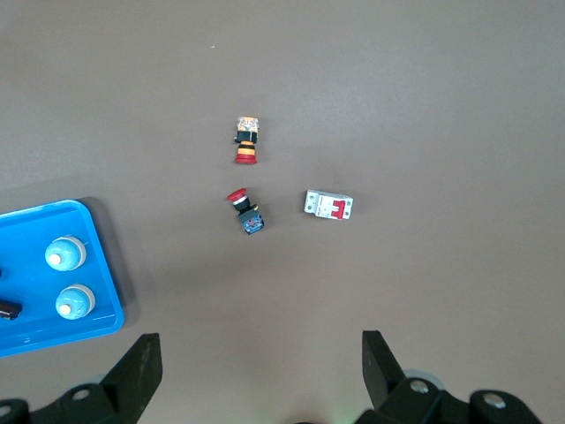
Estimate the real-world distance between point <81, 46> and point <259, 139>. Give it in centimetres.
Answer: 34.0 centimetres
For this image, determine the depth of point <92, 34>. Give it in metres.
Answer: About 0.574 metres from the camera.
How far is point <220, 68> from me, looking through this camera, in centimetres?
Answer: That's 58.3 centimetres.
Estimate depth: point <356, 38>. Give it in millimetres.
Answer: It's 572 millimetres away.
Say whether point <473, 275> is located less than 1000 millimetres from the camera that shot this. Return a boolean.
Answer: True
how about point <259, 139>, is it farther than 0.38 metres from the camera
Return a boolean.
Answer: True
